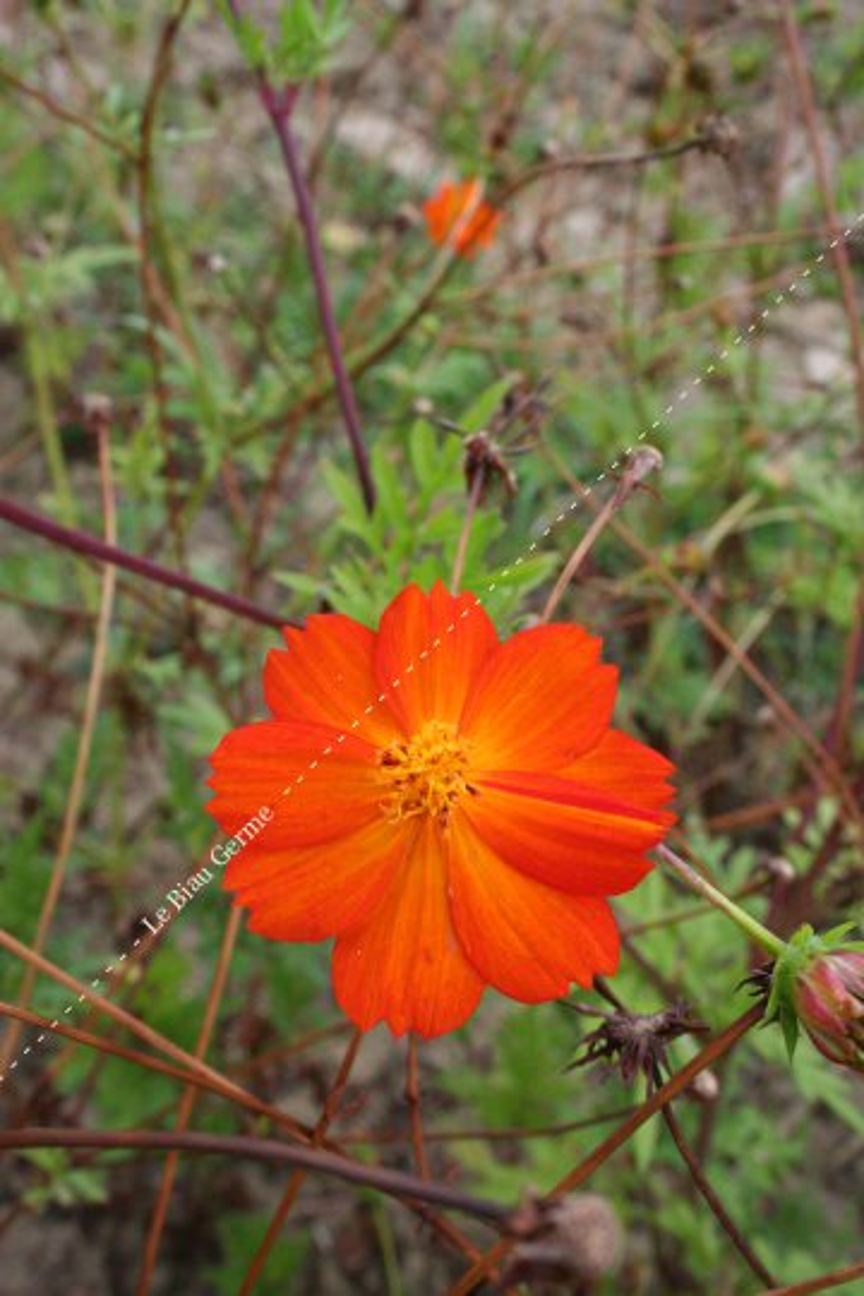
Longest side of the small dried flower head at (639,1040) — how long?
About 1.8 cm.
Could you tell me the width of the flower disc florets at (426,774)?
Around 1.2 cm across.
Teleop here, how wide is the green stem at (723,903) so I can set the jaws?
About 0.2 cm.
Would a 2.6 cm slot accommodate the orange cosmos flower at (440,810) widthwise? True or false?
false
